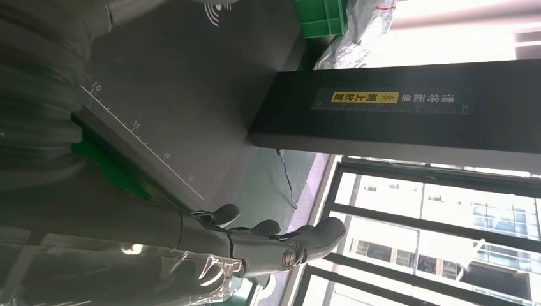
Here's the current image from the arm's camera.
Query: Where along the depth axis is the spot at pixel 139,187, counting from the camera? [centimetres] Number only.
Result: 25.2
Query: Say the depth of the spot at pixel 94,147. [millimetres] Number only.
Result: 215
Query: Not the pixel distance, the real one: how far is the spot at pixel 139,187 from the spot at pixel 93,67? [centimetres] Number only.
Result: 11.1
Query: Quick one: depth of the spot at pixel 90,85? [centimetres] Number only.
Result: 18.6
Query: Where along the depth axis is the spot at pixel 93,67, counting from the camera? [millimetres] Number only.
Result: 187
